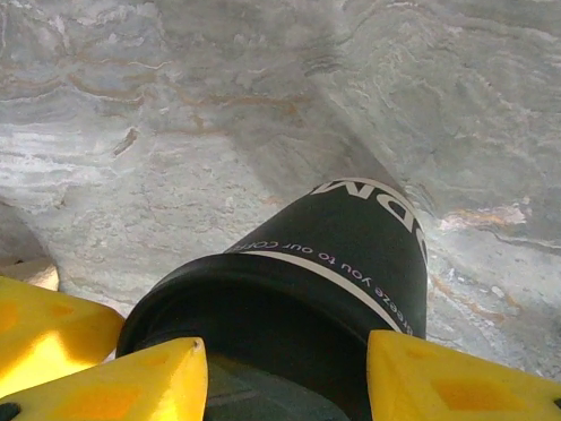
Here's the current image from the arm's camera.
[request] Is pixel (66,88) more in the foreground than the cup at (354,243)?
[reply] no
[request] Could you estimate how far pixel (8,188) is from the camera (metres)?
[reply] roughly 0.308 m
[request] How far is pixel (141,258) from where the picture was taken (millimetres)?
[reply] roughly 282 mm
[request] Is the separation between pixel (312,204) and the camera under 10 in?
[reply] yes
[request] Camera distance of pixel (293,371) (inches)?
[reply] roughly 3.7 in
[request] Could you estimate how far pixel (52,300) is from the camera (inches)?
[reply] roughly 4.8 in
